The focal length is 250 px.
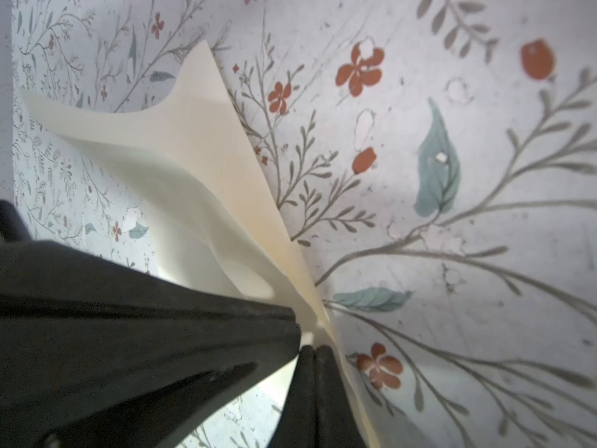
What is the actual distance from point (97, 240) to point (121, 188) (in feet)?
0.215

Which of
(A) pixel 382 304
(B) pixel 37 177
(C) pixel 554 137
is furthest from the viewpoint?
(B) pixel 37 177

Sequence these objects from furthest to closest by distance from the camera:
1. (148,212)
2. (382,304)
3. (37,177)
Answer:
(37,177) → (148,212) → (382,304)

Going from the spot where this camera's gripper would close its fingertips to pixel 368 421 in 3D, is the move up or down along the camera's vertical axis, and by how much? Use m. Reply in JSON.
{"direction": "down", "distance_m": 0.018}

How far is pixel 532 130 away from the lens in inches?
2.27

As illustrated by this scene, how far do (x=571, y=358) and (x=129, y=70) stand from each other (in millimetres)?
260

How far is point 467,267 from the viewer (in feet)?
0.223

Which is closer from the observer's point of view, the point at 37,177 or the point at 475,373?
the point at 475,373

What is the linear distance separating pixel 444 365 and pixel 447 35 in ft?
0.300

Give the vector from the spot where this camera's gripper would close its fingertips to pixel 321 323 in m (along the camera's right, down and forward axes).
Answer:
(0.002, -0.013, 0.001)

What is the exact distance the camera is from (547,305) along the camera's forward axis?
0.058 metres

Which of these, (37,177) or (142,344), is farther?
(37,177)

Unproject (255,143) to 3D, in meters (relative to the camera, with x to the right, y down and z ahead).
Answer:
(-0.019, -0.034, 0.115)

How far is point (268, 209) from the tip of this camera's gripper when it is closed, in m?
0.059

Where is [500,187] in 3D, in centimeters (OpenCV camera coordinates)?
(5.4, -0.9, 6.2)

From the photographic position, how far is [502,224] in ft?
0.205

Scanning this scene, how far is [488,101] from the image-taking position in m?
0.062

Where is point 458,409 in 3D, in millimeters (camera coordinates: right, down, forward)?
(48, 52, 72)

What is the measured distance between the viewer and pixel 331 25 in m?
0.089

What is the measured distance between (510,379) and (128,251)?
22.9cm

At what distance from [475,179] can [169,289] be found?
92mm

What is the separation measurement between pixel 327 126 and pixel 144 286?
0.076 m

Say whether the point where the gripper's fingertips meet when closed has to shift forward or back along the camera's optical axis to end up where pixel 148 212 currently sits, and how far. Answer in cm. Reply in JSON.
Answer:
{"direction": "forward", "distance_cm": 8.1}

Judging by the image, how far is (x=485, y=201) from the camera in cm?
6.4

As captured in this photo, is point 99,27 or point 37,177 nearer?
point 99,27

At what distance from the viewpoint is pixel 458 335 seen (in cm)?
7.0

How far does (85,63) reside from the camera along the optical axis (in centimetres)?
23.1
